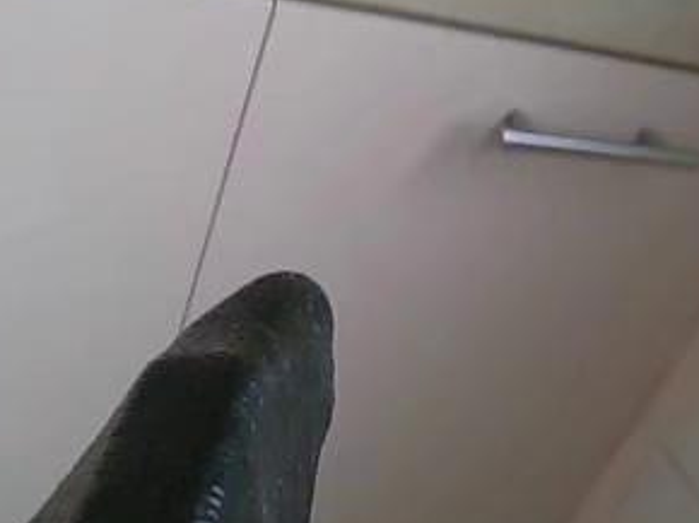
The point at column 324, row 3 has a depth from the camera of 432 millimeters.
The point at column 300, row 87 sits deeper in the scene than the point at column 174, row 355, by 376 millimeters.
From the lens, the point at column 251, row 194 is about 481 millimeters away.
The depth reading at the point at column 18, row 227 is 445 millimeters.
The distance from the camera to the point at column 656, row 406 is 748 millimeters.
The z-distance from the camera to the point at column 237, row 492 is 64 millimeters.
